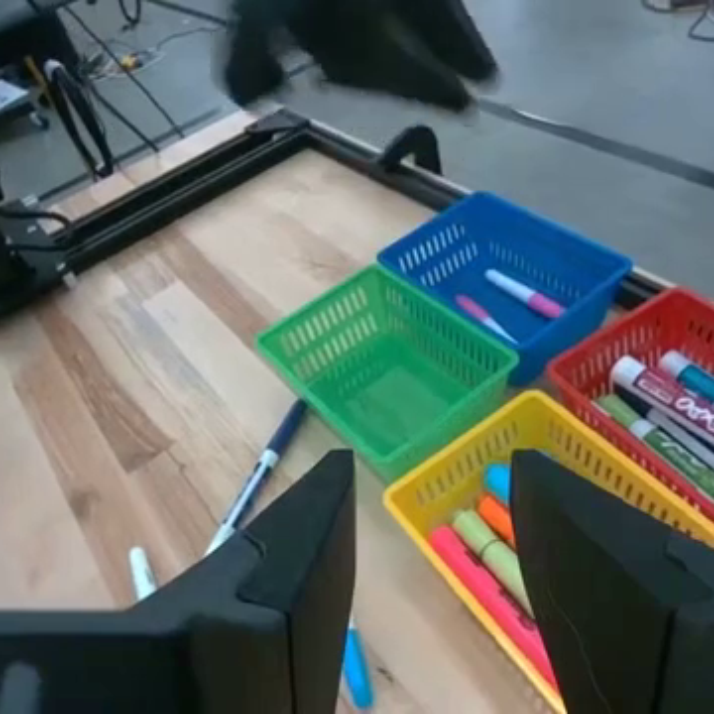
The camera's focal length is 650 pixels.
If the marker near (697, 379) were knocked directly away from the blue cap near (494, 473), would it slide toward the right or left edge of the picture?
right
Someone named the side of the blue cap near (494, 473) that the marker near (697, 379) is on and got it right. Which side did they name, right or left?
right
